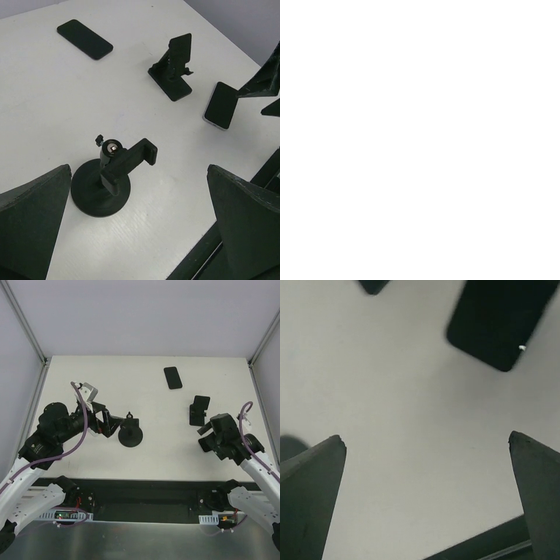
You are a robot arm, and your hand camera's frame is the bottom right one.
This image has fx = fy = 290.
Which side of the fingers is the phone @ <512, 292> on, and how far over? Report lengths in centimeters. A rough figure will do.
Right: 7 cm.
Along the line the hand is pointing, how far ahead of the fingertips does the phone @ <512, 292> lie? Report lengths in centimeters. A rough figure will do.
13 cm.
